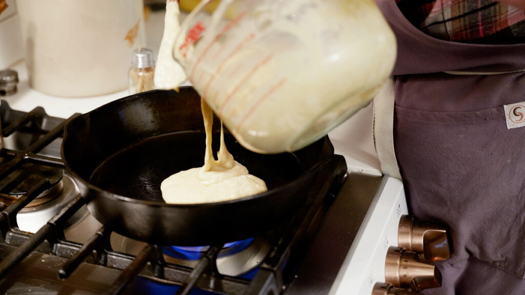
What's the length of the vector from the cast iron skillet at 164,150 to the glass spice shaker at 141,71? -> 14.8 centimeters
